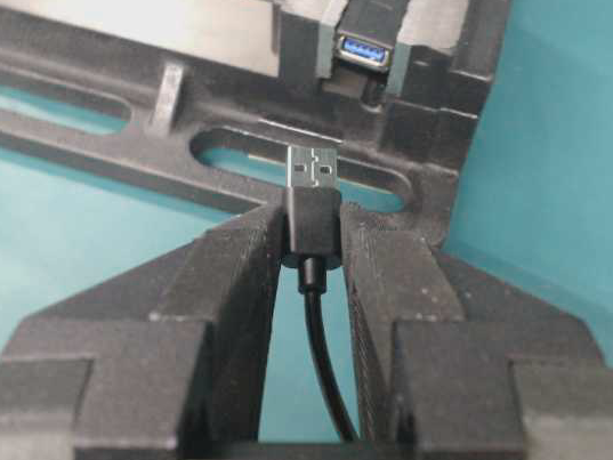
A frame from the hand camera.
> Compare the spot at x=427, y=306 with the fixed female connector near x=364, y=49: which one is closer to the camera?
Going with the spot at x=427, y=306.
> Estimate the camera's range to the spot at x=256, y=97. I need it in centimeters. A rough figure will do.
The spot at x=256, y=97 sits about 24 centimeters away.
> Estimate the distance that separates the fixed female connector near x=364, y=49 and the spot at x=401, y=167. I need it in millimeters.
About 44 millimeters, straight-line.
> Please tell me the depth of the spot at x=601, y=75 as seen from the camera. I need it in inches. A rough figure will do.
It's 12 inches away.
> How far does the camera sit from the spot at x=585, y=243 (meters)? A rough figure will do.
It's roughly 0.24 meters from the lens.
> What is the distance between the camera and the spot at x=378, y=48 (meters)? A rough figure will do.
Close to 0.21 meters.
